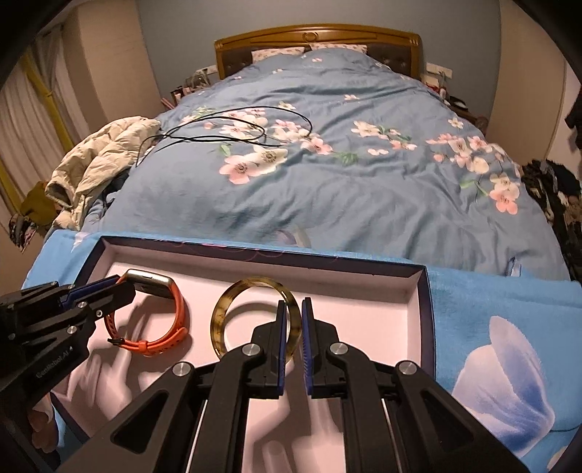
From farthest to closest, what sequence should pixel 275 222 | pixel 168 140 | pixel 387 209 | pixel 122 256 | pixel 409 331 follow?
pixel 168 140 > pixel 275 222 > pixel 387 209 > pixel 122 256 > pixel 409 331

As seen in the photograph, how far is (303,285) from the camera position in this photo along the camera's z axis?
0.156 metres

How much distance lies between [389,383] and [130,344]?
0.158 m

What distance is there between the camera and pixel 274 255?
0.473 ft

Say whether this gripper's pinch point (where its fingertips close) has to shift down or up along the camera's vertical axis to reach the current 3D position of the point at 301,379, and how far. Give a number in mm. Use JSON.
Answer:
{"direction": "down", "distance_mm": 41}

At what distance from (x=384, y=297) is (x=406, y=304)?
0.058 feet

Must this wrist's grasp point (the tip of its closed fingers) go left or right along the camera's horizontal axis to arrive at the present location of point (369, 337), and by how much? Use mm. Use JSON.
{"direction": "right", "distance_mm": 49}

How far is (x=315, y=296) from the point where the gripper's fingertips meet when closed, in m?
0.028

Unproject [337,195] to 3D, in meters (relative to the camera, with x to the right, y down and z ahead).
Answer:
(0.071, -0.089, 0.339)

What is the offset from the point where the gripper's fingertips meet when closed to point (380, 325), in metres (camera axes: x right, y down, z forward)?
(0.057, 0.012, 0.005)

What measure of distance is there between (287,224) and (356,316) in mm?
226

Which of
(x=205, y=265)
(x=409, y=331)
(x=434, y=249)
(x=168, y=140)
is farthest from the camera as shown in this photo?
(x=168, y=140)

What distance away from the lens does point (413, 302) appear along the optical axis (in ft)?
0.431

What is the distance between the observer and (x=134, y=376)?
121mm

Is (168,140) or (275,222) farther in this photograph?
(168,140)

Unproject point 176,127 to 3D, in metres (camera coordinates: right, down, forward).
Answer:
(-0.316, -0.343, 0.483)

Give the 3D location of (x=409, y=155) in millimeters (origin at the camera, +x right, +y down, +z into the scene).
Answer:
(271, -224, 433)

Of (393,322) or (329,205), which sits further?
(329,205)

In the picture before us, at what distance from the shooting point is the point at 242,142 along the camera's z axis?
1.454 ft

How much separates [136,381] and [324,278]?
165 millimetres

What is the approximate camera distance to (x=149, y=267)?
0.183 m

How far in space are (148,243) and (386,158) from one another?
1.568ft

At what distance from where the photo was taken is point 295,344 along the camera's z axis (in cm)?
12.4

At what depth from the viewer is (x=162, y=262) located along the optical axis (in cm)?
17.8

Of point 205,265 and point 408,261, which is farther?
point 205,265

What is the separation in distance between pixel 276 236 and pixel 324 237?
0.245ft

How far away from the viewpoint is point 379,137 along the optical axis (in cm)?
51.6
